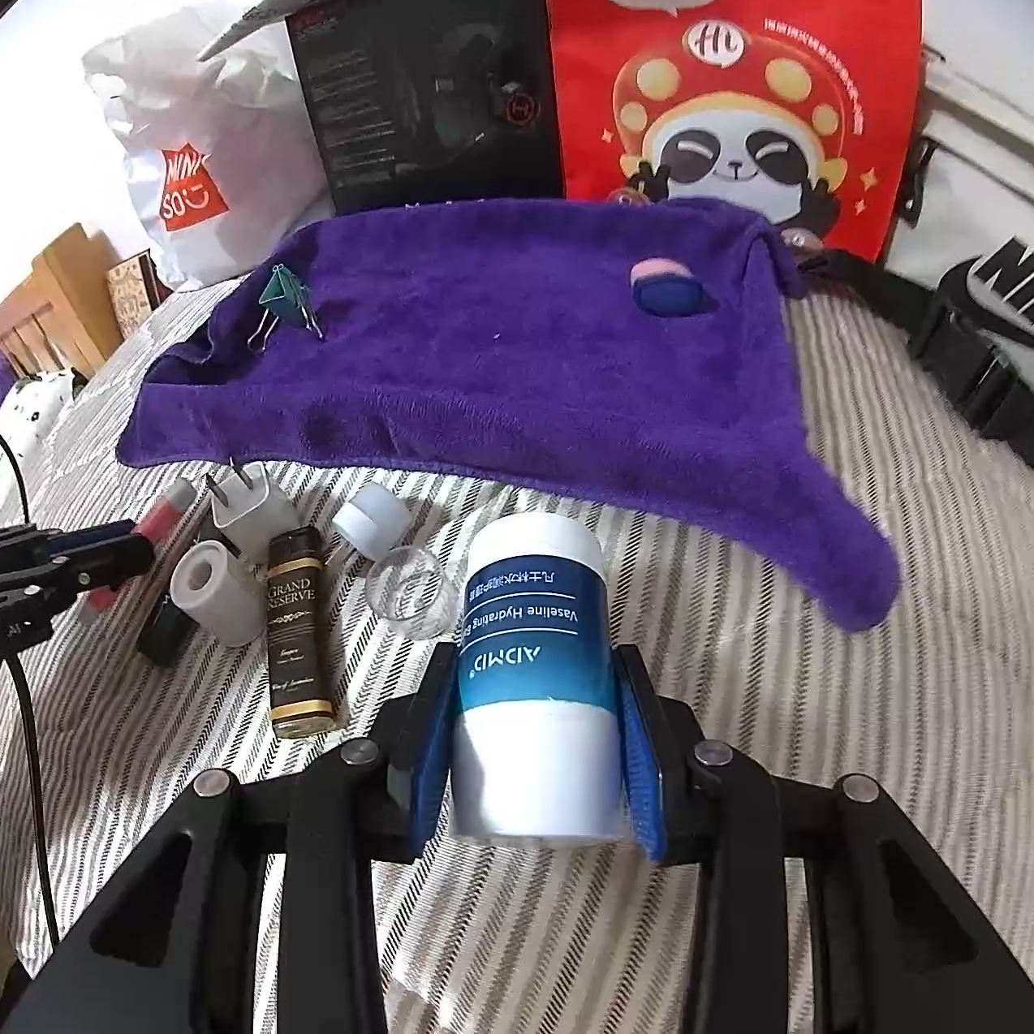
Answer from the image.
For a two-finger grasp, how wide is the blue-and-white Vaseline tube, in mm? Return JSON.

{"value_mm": 31}

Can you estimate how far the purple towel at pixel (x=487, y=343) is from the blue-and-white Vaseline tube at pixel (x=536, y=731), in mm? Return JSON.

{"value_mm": 201}

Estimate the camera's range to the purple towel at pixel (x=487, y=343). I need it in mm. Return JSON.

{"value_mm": 237}

